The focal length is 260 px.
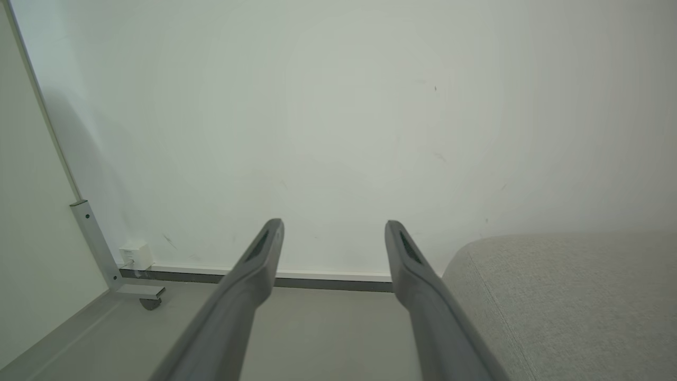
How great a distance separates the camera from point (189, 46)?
638 millimetres

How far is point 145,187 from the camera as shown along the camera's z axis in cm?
82.8

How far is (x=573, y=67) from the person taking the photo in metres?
0.517

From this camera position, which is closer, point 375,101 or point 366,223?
point 375,101

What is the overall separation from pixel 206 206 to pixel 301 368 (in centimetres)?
55.2

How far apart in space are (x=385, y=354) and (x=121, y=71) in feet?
3.407

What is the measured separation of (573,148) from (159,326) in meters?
1.211

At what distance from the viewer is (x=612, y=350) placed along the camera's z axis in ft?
0.747

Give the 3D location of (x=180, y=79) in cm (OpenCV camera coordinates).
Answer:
(-41.9, -35.3, 67.5)

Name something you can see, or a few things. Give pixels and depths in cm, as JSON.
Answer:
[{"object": "seat", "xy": [570, 296], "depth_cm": 29.4}]

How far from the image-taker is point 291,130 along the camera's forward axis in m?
0.680

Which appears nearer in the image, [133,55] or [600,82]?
[600,82]

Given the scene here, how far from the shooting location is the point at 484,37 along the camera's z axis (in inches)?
20.85

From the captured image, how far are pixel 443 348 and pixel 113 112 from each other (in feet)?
3.378

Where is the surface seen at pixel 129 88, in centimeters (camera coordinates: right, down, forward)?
(-58.9, -35.1, 70.7)

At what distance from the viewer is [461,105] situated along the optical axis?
1.932 ft

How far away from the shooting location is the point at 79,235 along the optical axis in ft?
2.391

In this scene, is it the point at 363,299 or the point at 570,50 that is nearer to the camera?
the point at 570,50
